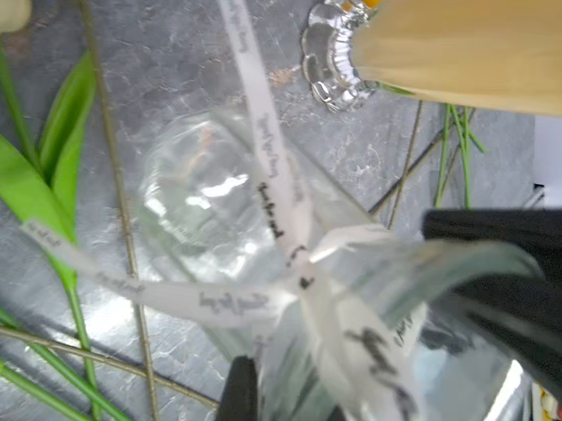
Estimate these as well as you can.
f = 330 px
Question: The spot at [440, 145]: how much farther than the spot at [371, 143]?
A. 7.6 cm
B. 16.6 cm
Answer: A

Question: How far away from the viewer does the spot at [556, 70] sit?
A. 14.5 cm
B. 7.6 cm
Answer: A

Question: Say the depth of the spot at [20, 129].
A. 28.8 cm
B. 15.7 cm
Answer: B

Question: How far does the spot at [108, 176] lie from the point of view of this shot?
A. 5.3 cm
B. 19.6 cm
C. 10.2 cm
D. 2.7 cm
Answer: B

Question: As seen in the photo, which lies farther from the camera: the spot at [15, 82] or the spot at [383, 173]?
A. the spot at [15, 82]
B. the spot at [383, 173]
Answer: B

